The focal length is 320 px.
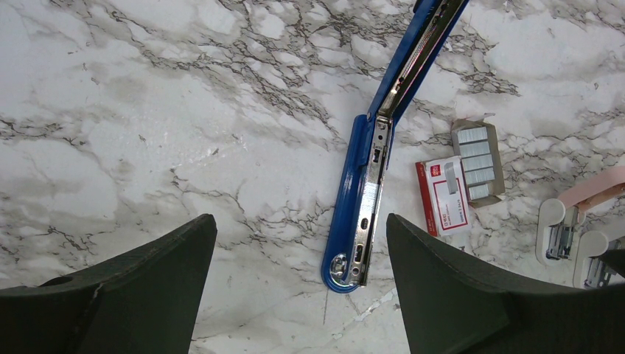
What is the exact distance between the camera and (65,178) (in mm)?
231

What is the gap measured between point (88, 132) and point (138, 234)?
0.279 feet

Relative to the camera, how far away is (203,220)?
135 millimetres

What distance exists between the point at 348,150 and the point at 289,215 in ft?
0.248

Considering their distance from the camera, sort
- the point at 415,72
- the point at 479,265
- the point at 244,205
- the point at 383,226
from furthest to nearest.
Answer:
the point at 383,226, the point at 244,205, the point at 415,72, the point at 479,265

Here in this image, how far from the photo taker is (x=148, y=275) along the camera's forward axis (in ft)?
0.286

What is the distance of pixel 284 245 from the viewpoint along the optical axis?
0.264 meters

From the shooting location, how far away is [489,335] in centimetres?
6.4

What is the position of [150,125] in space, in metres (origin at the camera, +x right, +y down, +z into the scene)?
(-0.127, -0.043, 0.246)

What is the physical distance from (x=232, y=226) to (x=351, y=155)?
0.376ft

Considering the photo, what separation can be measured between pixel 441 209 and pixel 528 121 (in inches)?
5.73

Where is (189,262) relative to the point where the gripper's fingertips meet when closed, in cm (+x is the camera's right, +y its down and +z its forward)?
(-3.8, 1.1, -3.4)

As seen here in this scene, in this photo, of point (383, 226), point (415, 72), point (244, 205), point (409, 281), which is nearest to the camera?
point (409, 281)

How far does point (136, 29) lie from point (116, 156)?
10.1 centimetres

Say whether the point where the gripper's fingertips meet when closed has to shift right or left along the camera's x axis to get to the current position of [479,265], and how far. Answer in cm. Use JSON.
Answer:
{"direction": "right", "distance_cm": 5.2}

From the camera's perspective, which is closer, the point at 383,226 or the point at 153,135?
the point at 153,135

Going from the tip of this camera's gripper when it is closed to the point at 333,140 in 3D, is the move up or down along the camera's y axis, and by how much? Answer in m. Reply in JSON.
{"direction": "up", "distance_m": 0.054}

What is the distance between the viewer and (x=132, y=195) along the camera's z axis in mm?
241

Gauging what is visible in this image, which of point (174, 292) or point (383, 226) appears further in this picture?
point (383, 226)

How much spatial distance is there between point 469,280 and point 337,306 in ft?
0.709

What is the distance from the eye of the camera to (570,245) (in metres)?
0.307

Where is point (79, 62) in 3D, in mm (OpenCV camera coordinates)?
(-177, -89, 237)

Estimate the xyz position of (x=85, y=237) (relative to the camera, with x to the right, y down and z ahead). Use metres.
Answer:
(-0.169, 0.041, 0.232)

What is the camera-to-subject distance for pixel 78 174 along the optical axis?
0.233m

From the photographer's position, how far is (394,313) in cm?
28.3

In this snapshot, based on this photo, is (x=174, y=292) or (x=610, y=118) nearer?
(x=174, y=292)

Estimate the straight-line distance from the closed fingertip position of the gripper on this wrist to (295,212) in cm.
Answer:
11.9
